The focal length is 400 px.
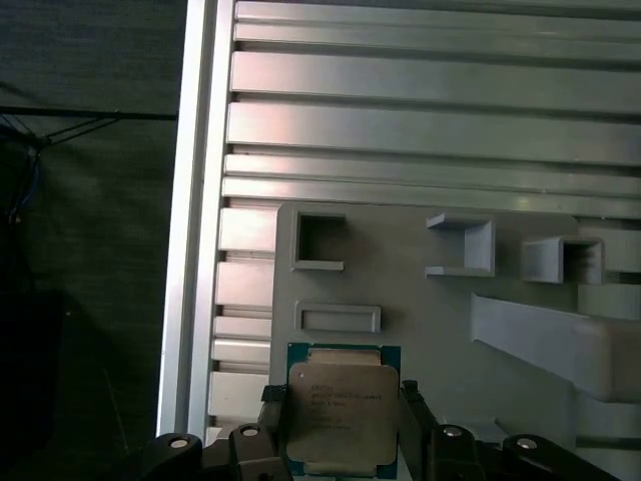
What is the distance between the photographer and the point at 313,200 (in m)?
0.29

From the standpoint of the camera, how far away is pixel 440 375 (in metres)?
0.28

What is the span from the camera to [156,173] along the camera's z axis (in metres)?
1.17

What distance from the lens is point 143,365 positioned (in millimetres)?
1131

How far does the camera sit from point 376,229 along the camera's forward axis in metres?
0.29

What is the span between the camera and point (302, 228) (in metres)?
0.27

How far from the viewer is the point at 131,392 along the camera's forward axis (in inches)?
44.33

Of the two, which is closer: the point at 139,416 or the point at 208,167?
the point at 208,167

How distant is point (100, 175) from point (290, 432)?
123.6 centimetres

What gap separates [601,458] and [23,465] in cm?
140.8

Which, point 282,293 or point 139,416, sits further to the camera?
point 139,416

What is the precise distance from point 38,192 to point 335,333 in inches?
49.09

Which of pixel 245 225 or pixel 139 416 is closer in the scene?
pixel 245 225

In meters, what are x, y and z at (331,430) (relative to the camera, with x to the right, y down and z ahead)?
(0.005, 0.071, 0.151)

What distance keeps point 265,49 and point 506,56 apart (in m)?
0.18

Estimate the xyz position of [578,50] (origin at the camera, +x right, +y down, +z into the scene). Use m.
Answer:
(0.197, -0.147, 0.298)

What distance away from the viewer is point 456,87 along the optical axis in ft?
0.97

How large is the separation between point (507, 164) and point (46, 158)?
4.320 feet

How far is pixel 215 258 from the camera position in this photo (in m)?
0.29

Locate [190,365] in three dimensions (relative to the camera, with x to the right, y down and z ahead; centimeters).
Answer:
(-9.4, 8.9, 29.3)

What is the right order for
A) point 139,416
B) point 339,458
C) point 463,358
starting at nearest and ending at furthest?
1. point 339,458
2. point 463,358
3. point 139,416

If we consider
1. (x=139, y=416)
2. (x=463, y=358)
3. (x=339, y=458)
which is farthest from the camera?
(x=139, y=416)

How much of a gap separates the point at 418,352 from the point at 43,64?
1442mm
